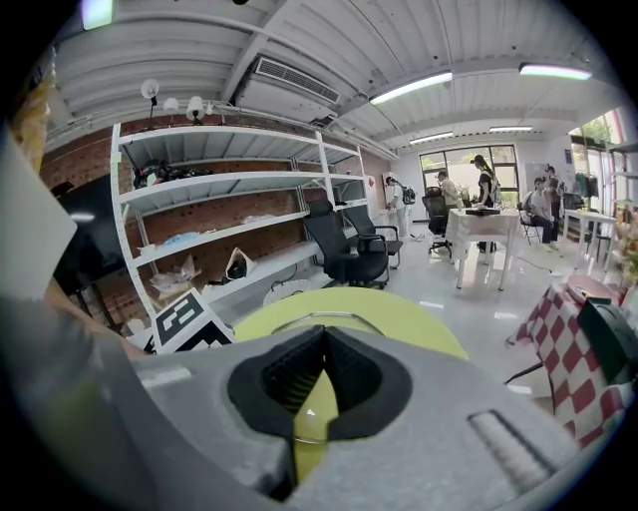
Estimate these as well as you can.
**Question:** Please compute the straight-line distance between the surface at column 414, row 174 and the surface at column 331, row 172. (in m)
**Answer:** 4.00 m.

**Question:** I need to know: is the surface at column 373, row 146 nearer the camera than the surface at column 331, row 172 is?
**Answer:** No.

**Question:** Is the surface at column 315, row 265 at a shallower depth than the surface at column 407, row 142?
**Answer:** Yes.

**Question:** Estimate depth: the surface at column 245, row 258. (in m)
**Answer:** 1.23 m.

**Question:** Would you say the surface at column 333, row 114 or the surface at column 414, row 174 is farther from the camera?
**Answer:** The surface at column 414, row 174.

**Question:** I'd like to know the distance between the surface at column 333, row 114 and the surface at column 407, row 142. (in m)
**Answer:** 3.52 m.

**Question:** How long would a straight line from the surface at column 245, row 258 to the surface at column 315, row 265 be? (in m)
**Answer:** 1.32 m.

